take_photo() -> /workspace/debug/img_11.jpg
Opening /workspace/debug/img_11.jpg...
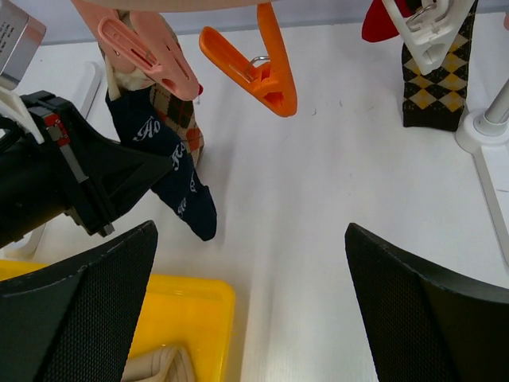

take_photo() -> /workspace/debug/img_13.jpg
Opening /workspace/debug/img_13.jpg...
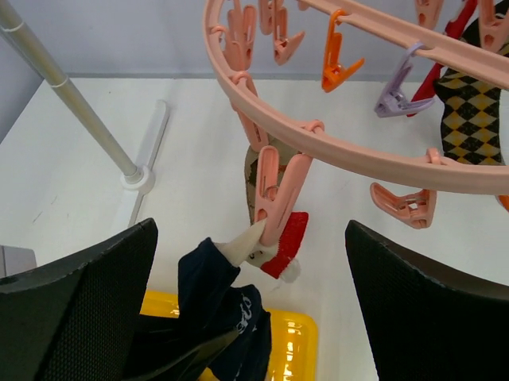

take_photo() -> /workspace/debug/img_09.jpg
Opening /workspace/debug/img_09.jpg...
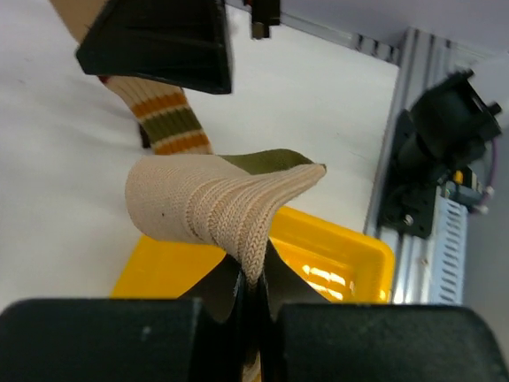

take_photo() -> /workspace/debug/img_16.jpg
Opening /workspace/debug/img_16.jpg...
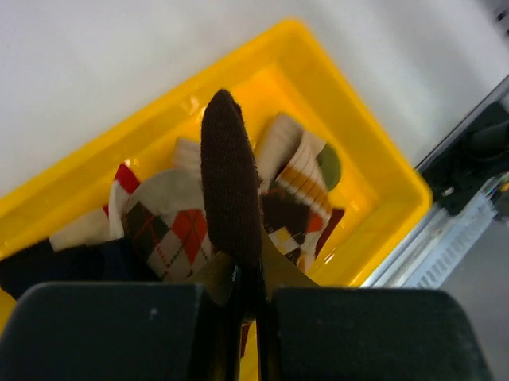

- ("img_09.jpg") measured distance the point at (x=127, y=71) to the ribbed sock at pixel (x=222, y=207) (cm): 10.4
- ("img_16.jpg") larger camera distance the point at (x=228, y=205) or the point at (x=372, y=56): point at (x=372, y=56)
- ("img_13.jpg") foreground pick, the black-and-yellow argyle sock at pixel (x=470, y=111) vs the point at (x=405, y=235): black-and-yellow argyle sock at pixel (x=470, y=111)
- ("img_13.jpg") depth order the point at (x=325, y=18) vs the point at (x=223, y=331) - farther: point at (x=325, y=18)
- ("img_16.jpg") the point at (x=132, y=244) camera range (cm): 25.6
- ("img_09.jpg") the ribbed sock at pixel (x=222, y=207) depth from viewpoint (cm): 11.0
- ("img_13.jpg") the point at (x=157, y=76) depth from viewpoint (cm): 74.5
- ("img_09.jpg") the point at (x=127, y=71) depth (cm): 17.2
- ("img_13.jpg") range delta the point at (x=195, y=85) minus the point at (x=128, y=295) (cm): 57.9
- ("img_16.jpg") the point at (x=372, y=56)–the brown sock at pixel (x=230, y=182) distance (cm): 39.9
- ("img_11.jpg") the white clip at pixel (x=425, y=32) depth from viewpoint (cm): 13.4
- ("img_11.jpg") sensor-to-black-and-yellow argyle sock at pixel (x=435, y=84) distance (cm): 39.7
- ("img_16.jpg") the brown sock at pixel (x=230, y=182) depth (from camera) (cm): 8.9
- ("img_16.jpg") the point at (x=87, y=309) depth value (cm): 3.2
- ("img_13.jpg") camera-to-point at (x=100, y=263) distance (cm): 9.6
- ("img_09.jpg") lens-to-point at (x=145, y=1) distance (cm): 14.4
